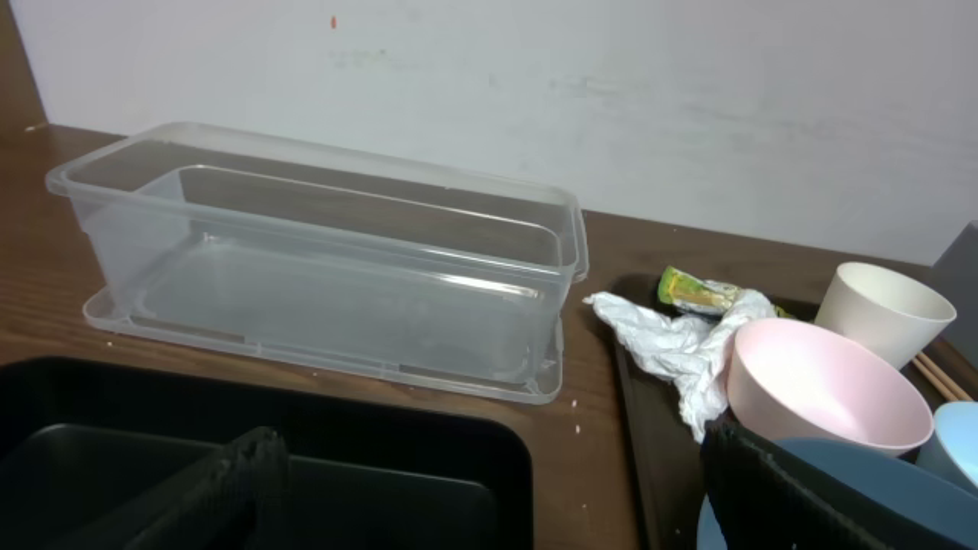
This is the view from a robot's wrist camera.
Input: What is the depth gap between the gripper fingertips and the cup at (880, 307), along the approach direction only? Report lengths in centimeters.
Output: Approx. 22.9 centimeters
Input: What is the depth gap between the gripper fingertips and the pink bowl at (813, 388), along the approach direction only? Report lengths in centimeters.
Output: Approx. 22.6 centimeters
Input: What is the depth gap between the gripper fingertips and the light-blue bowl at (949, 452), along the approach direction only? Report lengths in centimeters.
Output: Approx. 13.7 centimeters
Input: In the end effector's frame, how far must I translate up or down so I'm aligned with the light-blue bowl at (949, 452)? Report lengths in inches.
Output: Down 5.6 inches
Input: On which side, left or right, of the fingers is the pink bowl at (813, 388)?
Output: Right
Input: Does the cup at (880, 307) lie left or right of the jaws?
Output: Right
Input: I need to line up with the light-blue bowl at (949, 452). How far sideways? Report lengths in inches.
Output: Right 10.3 inches
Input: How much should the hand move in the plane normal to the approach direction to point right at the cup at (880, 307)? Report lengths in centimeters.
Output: Right 27.2 centimeters, down 9.9 centimeters
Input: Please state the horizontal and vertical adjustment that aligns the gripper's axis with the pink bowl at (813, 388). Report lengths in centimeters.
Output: Right 24.3 centimeters, down 16.7 centimeters
